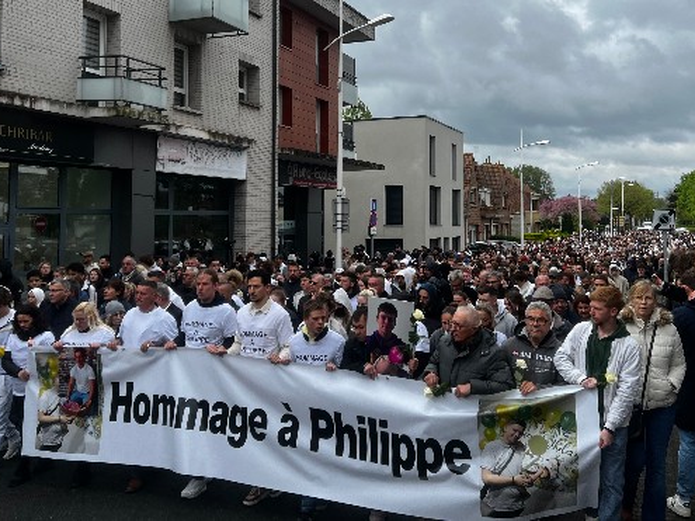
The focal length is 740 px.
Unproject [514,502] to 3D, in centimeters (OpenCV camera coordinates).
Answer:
(120, 173, 524)

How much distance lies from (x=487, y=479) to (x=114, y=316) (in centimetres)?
497

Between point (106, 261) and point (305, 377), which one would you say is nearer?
point (305, 377)

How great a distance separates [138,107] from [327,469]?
1245 cm

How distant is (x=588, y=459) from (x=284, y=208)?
23381mm

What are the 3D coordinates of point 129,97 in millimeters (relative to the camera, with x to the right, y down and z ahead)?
(-4678, -3505, 16020)

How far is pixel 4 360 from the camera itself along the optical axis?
23.6 ft

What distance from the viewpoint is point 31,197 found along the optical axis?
52.3 feet

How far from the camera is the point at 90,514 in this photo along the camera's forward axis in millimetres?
6153

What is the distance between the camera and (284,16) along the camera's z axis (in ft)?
85.0

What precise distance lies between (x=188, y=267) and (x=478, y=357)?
8.03m

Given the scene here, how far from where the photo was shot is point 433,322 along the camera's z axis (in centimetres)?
898

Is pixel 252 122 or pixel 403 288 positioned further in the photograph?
pixel 252 122

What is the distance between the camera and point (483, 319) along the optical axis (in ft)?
23.5

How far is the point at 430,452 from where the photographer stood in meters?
5.52

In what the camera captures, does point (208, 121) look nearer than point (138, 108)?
No

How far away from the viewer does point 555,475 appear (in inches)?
206

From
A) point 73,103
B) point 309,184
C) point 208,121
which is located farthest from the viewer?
point 309,184

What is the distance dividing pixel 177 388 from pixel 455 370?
261 cm

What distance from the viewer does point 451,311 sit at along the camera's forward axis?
722 cm

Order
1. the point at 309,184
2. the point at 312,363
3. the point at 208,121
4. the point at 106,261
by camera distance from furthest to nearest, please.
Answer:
1. the point at 309,184
2. the point at 208,121
3. the point at 106,261
4. the point at 312,363

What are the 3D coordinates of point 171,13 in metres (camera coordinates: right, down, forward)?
(-4.52, -6.38, 19.17)

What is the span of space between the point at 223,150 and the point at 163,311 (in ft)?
48.2
